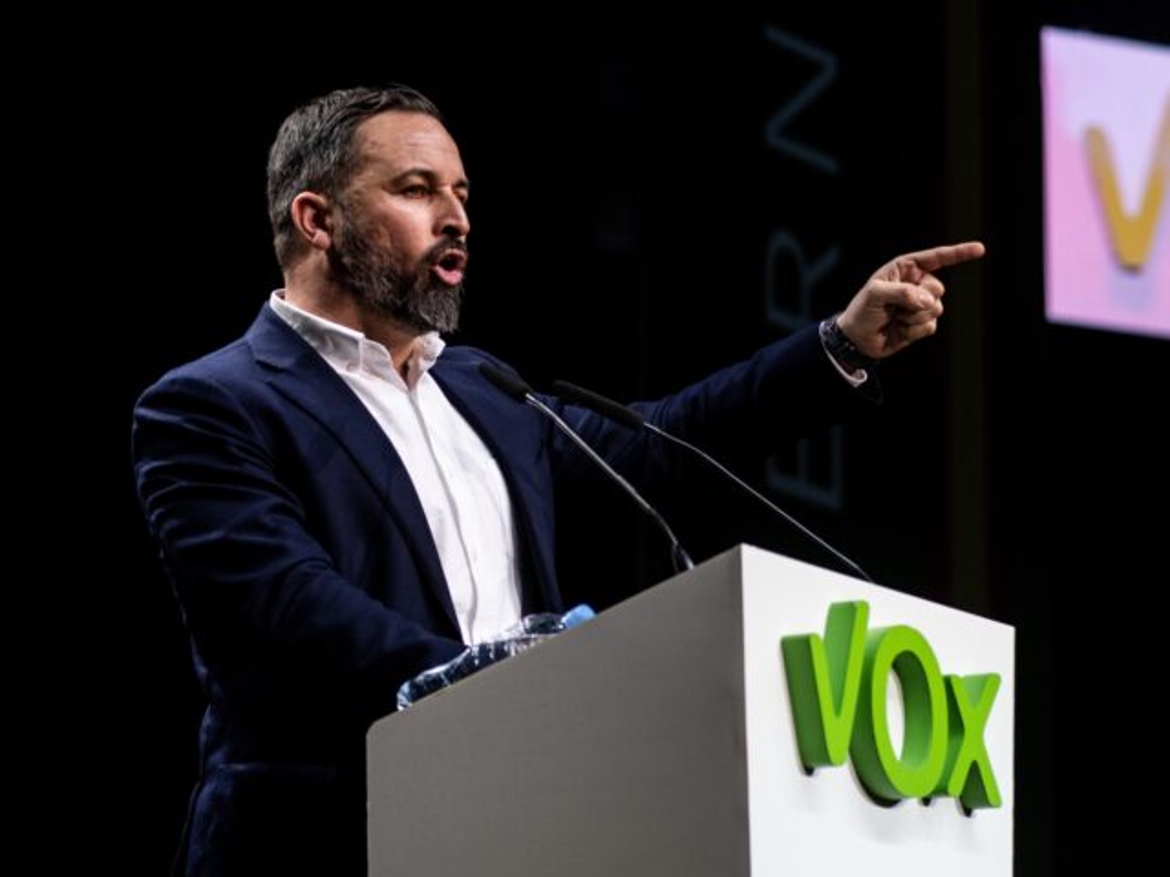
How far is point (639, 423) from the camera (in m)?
4.105
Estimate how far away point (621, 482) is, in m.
4.299
